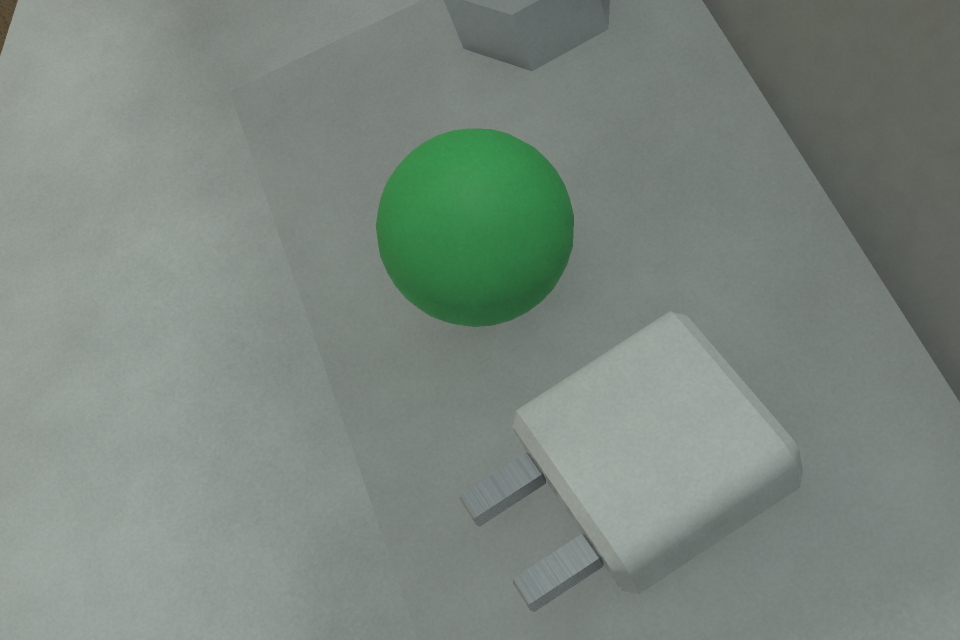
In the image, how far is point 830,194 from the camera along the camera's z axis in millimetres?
301

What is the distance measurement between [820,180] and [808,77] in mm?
34

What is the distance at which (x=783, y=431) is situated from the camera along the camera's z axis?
0.26 m

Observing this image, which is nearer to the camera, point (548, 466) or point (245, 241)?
point (548, 466)

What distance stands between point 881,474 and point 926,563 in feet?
0.07

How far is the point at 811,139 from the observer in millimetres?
297

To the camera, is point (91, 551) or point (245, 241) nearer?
point (91, 551)

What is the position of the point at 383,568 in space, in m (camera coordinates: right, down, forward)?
(-0.020, 0.051, 0.286)

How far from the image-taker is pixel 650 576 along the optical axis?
0.852 feet

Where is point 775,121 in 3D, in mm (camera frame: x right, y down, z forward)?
(68, -46, 320)

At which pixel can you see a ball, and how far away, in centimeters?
(475,227), 27.8 centimeters

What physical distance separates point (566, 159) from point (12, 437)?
5.87 inches

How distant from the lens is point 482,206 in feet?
0.91

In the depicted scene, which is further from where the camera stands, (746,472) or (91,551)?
(91,551)

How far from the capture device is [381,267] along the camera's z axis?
32.8 centimetres

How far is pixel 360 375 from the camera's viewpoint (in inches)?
12.32

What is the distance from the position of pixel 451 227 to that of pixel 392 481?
2.26 inches

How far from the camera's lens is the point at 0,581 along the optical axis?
311 millimetres
